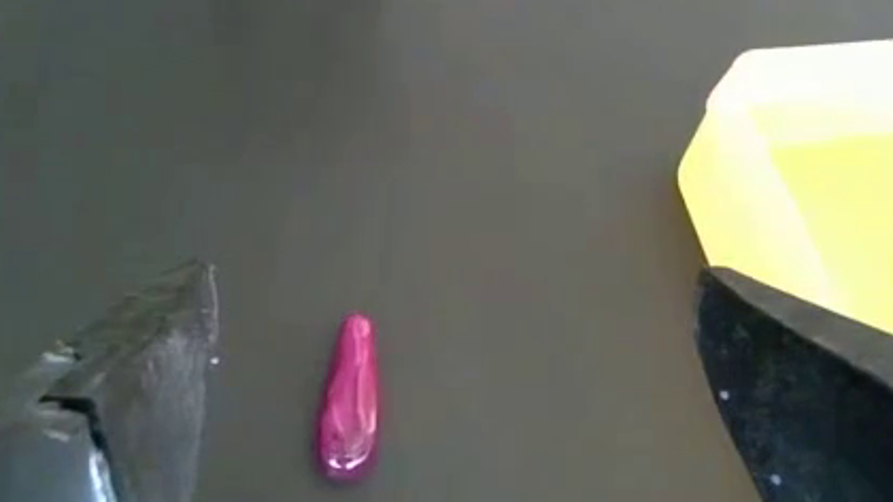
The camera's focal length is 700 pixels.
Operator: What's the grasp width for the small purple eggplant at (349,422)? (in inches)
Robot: 0.7 inches
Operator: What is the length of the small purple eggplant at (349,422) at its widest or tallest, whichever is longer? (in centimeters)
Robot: 5.5 centimeters
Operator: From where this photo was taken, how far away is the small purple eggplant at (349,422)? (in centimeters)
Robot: 22.7 centimeters
